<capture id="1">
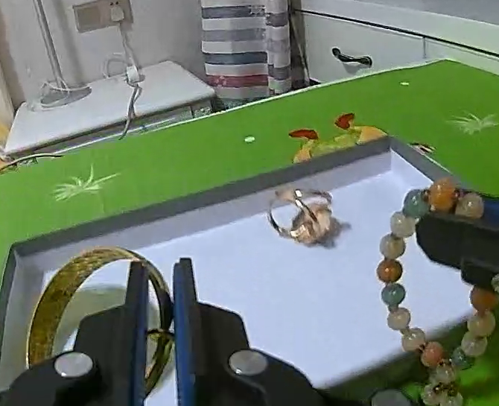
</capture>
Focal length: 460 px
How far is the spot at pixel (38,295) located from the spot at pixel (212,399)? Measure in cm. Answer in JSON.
{"result_cm": 23.2}
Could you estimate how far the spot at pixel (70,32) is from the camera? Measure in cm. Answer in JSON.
{"result_cm": 123.8}
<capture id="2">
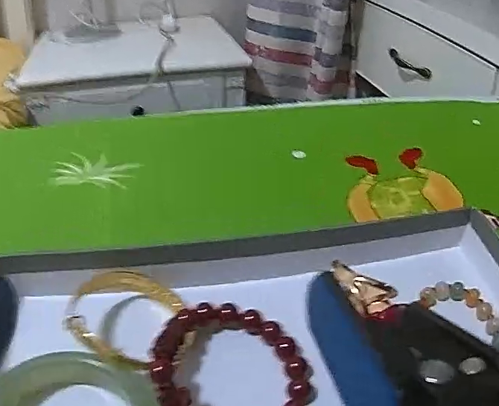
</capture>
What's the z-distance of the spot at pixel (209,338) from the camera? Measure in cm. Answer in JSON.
{"result_cm": 21.9}
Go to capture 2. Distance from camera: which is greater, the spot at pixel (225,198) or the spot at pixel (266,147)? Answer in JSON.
{"result": "spot at pixel (266,147)"}
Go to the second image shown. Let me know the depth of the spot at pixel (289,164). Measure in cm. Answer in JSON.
{"result_cm": 35.5}
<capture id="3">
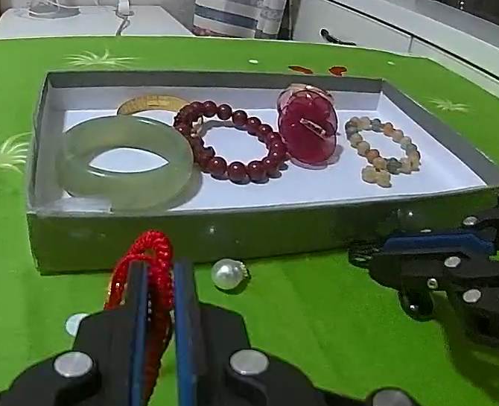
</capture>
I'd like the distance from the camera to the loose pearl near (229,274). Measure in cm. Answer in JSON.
{"result_cm": 19.7}
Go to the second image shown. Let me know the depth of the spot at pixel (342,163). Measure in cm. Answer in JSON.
{"result_cm": 36.1}
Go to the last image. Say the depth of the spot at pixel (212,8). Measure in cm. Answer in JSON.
{"result_cm": 113.6}
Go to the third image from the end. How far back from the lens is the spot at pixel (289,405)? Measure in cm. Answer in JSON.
{"result_cm": 7.4}
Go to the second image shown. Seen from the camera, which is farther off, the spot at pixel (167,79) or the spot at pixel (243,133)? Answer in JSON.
{"result": "spot at pixel (167,79)"}
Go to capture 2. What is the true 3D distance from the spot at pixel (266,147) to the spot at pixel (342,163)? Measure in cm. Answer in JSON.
{"result_cm": 6.4}
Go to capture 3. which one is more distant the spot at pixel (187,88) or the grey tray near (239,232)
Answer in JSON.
{"result": "spot at pixel (187,88)"}
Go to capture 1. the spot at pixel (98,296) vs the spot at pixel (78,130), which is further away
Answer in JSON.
{"result": "spot at pixel (78,130)"}
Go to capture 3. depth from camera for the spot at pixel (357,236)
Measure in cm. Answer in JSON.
{"result_cm": 23.6}
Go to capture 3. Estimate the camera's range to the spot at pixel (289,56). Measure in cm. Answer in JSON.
{"result_cm": 51.6}
